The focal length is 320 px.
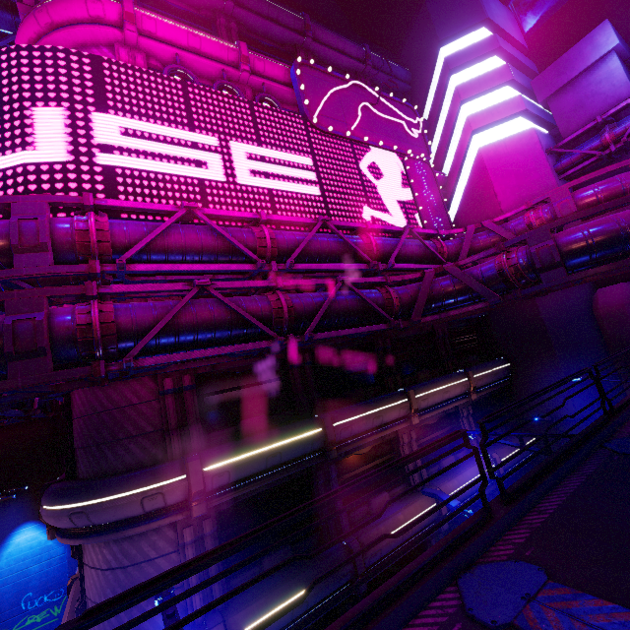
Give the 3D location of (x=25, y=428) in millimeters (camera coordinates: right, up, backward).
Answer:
(-16983, -6660, -18453)

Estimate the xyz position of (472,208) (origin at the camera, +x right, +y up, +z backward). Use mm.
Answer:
(10917, 7380, -21766)

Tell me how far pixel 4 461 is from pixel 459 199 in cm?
3304

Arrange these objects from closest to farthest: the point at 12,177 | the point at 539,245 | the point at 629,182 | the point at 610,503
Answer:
1. the point at 610,503
2. the point at 12,177
3. the point at 539,245
4. the point at 629,182

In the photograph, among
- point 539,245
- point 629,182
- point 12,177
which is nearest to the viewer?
point 12,177

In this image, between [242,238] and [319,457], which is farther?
[319,457]

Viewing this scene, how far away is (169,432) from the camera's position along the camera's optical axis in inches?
411

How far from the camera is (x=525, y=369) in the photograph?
1989cm

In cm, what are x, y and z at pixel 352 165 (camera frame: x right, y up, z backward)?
(202, 793, -1675)

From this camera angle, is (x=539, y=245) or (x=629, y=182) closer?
(x=539, y=245)

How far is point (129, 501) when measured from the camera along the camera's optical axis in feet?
29.7

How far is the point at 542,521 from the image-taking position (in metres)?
4.43

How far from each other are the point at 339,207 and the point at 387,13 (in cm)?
3422

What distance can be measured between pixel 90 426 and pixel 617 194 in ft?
75.0

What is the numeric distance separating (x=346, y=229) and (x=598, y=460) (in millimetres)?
12107

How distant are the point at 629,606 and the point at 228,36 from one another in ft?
78.8

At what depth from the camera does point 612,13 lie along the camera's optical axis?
74.7ft

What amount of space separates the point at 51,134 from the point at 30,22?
758 centimetres

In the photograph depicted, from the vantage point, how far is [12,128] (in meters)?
9.80

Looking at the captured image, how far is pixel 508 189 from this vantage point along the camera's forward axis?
66.4ft

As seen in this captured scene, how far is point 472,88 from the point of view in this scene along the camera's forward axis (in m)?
21.7

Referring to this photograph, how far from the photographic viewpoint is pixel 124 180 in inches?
411

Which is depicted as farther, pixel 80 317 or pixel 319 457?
pixel 319 457
